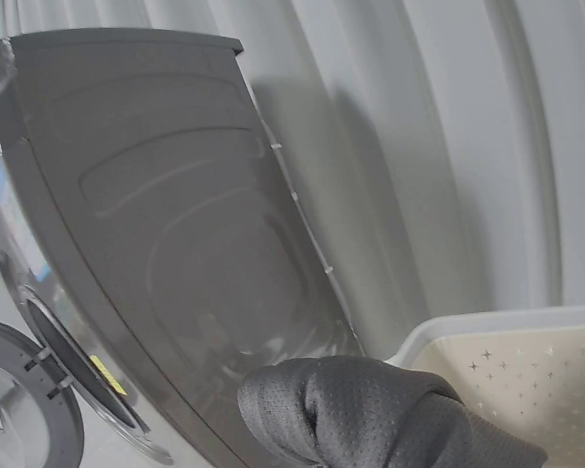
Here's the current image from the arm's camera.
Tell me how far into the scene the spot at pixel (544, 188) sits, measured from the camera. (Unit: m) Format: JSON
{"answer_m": 0.470}

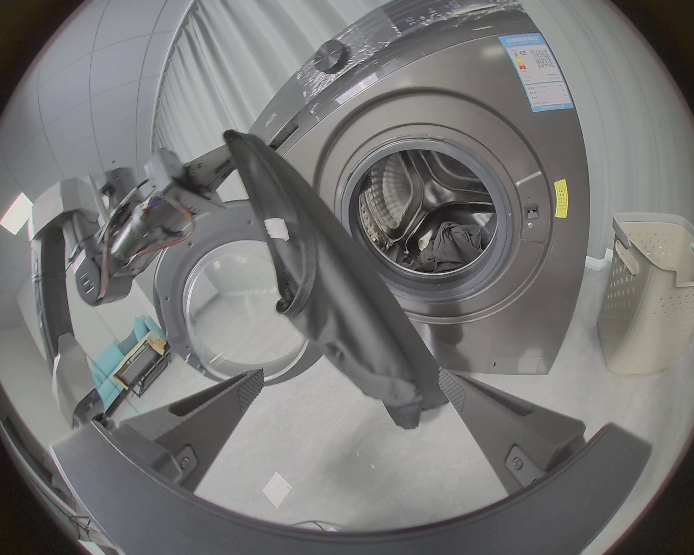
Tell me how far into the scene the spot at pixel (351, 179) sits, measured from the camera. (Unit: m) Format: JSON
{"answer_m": 0.334}

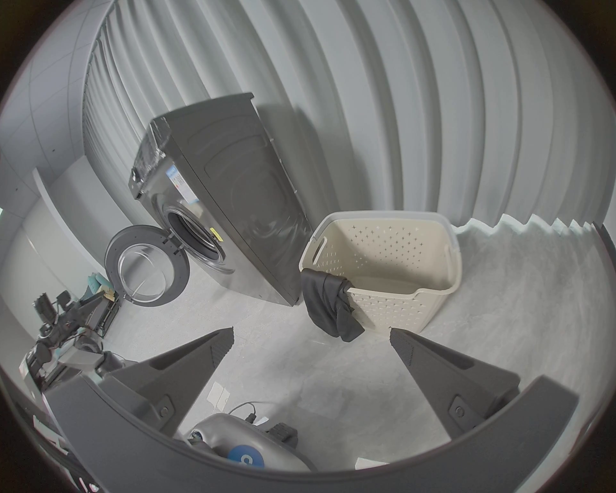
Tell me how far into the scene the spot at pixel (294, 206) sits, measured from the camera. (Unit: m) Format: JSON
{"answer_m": 0.775}

